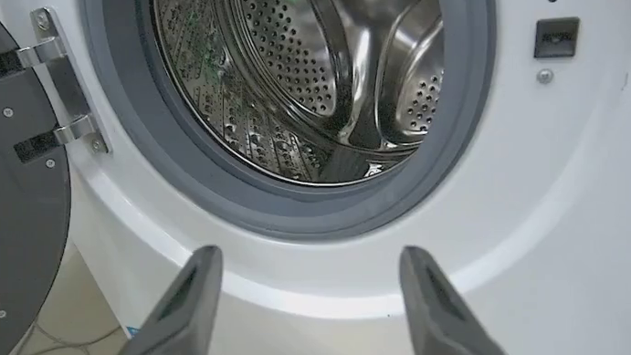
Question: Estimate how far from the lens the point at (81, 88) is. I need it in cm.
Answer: 43.3cm

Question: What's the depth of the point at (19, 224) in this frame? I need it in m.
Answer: 0.403m

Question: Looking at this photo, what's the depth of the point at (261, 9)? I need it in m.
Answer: 0.738m

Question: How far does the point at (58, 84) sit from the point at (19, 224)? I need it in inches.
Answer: 5.4in

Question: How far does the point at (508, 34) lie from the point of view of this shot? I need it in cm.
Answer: 28.3cm

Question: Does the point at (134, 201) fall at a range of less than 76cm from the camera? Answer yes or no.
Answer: yes

